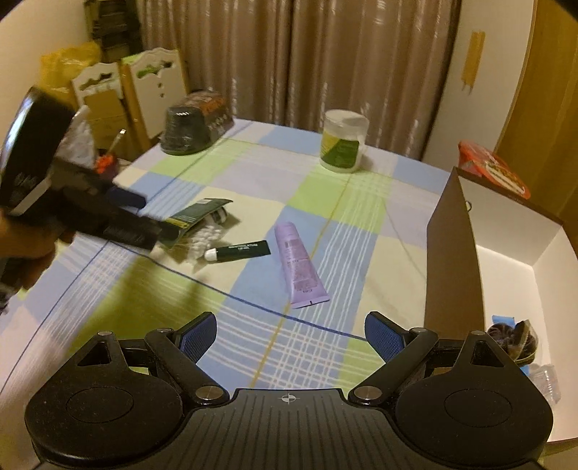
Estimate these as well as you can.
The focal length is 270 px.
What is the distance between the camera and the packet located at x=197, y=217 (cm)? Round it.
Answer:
That's 33 cm.
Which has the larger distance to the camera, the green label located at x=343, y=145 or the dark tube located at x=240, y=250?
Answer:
the green label
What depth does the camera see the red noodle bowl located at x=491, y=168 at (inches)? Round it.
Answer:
Close to 15 in.
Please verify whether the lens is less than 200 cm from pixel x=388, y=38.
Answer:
Yes
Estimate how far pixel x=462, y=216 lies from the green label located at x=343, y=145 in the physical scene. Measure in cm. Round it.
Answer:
Straight line: 26 cm.
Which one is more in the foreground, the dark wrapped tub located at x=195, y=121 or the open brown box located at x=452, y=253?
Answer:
Looks like the open brown box.
